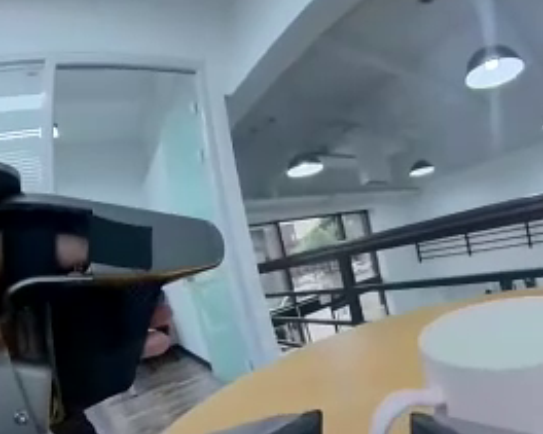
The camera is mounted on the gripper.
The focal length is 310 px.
What depth would a depth sensor at the camera report for the surface at 120,105?
It's about 1.88m away.
Between the surface at 186,184 and the surface at 161,56, which is further from where the shot was taken?
The more distant is the surface at 186,184.
Out of the surface at 112,116 and the surface at 196,21, which one is the farther away?
The surface at 196,21 is the more distant one.
Can you tell how far the surface at 99,385 is from the camera?
Approximately 0.15m.
depth of the surface at 377,23
3.03m.
what is distance between the surface at 99,385 and the surface at 161,56
Somewhere around 2.21m.
